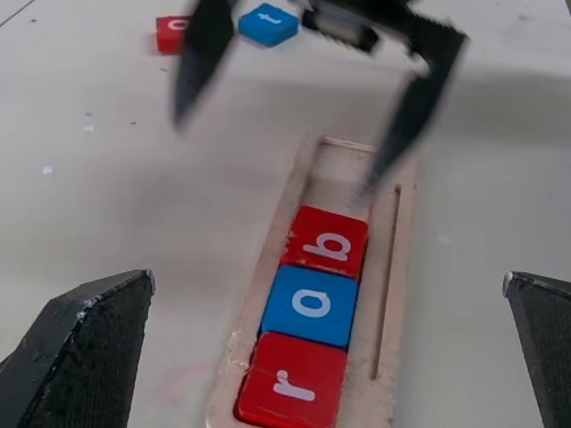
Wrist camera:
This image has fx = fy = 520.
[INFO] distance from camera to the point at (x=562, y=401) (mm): 81
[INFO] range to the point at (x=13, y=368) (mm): 64
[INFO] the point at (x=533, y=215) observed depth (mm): 245
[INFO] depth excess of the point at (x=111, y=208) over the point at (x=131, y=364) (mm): 136
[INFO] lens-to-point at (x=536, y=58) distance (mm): 362
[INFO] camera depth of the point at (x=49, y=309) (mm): 74
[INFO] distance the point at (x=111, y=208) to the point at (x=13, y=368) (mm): 169
